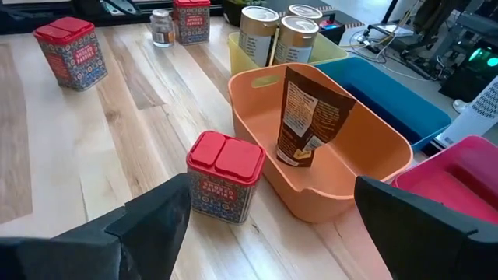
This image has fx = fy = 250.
lateral offset of the dark brown pouch at column 307, row 117 from the gripper fingers? Answer in cm.
Answer: 5.0 cm right
I want to know how far the dark brown pouch at column 307, row 117 is from the camera. Answer in cm.
Answer: 27.8 cm
